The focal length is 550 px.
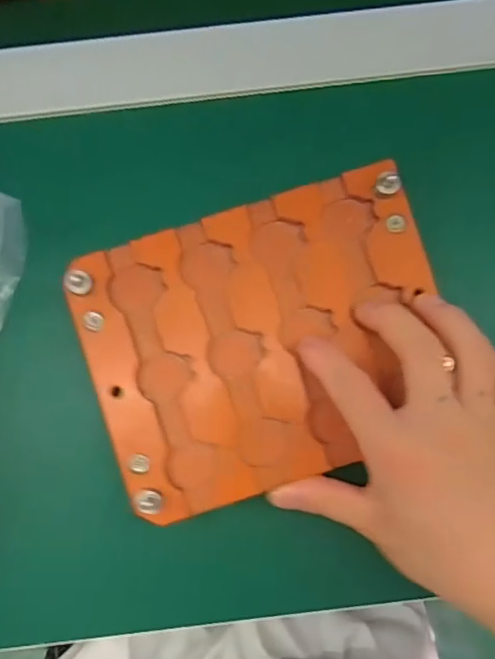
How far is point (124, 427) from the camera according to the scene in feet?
0.942

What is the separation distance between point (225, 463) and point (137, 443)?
4.9cm

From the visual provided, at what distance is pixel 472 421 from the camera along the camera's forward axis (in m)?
0.260

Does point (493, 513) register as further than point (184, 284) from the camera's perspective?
No

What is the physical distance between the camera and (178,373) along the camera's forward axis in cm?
29.5

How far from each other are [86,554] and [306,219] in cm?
23.0

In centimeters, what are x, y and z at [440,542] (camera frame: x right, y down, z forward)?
(9.2, 10.2, 25.5)

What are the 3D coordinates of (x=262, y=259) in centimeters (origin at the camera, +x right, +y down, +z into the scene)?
(0.8, -3.7, 30.4)

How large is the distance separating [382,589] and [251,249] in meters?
0.192

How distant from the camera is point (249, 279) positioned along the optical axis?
0.994ft

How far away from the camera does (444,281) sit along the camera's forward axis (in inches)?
24.78

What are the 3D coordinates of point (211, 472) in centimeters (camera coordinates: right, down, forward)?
(-2.0, 7.7, 28.9)

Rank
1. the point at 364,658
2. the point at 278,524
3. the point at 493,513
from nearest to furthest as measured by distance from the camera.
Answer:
the point at 493,513, the point at 278,524, the point at 364,658

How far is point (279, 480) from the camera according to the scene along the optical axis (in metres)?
0.289

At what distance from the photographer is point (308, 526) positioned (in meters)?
0.286

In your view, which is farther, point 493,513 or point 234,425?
point 234,425

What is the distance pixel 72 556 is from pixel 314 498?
14.7cm

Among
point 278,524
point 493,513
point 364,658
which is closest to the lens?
point 493,513

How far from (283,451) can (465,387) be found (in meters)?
0.096

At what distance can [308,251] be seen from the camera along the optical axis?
0.306m

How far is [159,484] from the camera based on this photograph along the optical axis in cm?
28.4

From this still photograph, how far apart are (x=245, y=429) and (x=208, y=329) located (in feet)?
0.191

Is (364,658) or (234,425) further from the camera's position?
(364,658)
